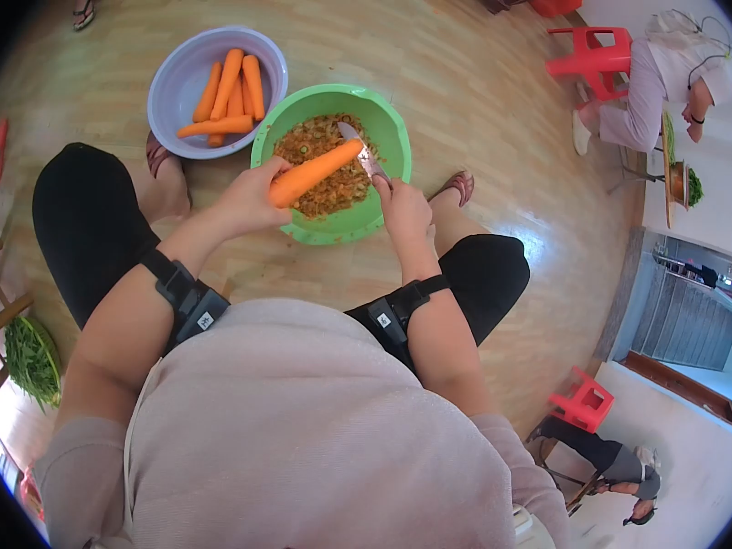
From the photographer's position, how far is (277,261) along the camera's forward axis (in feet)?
2.18

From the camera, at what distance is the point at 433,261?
38.3 cm

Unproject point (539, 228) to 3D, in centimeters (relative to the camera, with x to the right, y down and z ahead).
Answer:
(73.0, -19.1, 101.5)

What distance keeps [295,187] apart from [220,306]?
0.17 m

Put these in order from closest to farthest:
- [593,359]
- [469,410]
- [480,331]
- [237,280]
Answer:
[469,410]
[480,331]
[237,280]
[593,359]

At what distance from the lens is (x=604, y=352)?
1.78 m

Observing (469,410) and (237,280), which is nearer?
(469,410)

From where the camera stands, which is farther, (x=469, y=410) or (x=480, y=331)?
(x=480, y=331)

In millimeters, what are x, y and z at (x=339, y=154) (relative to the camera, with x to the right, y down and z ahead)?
(-38, -164, 361)

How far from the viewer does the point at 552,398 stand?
1605mm

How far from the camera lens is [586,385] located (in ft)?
5.16

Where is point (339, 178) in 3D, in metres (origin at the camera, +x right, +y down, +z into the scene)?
(-0.065, -0.230, 0.645)

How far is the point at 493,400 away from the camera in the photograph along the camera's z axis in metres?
1.28

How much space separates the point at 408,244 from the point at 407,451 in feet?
0.89

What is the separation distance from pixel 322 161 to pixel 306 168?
27 millimetres

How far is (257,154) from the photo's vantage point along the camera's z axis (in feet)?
1.55

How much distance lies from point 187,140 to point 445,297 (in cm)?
59.1

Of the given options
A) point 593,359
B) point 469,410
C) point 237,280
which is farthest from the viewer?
point 593,359

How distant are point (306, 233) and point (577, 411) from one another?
7.345ft

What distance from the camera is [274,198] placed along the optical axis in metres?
0.32

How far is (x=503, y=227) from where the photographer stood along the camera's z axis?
936 millimetres

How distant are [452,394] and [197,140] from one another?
0.67 metres

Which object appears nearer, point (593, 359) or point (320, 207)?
point (320, 207)
